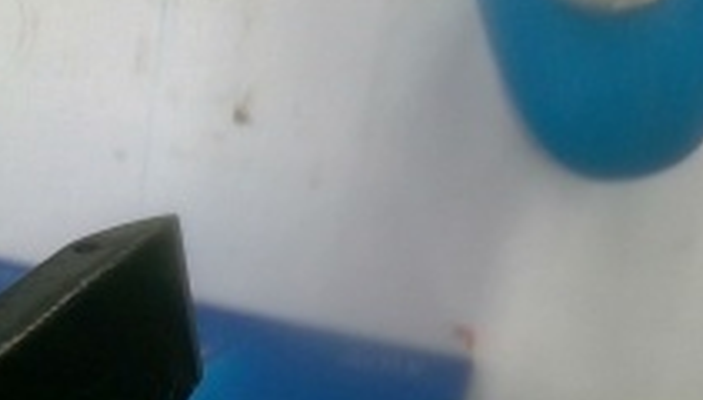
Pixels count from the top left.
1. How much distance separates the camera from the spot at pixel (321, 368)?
10.9 in
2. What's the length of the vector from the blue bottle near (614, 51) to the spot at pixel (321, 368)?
7.2 in
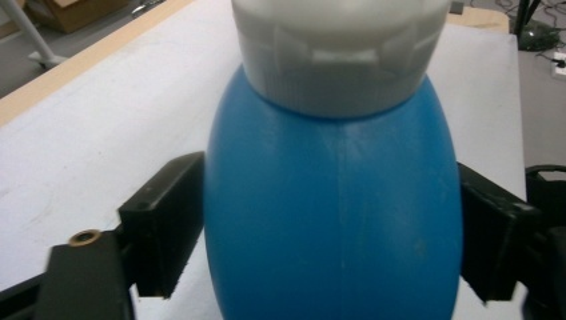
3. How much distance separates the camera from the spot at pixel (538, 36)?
58.5 in
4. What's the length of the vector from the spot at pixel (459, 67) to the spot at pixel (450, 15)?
6.9 in
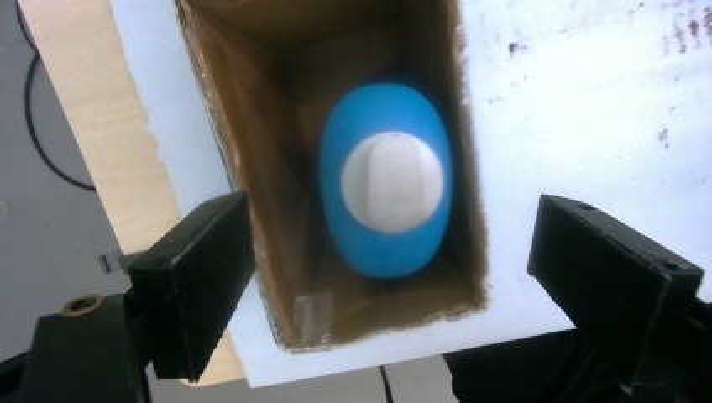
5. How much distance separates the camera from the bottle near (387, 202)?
4.8 in
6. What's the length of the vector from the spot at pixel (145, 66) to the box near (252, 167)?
8.4 in
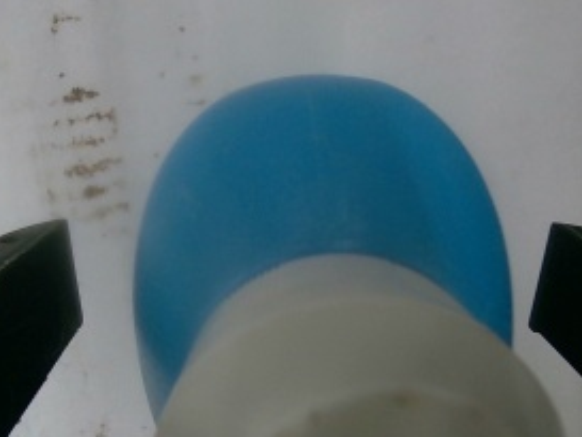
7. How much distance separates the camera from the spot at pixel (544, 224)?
9.0 in
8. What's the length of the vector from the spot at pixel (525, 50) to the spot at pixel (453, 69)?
1.3 in
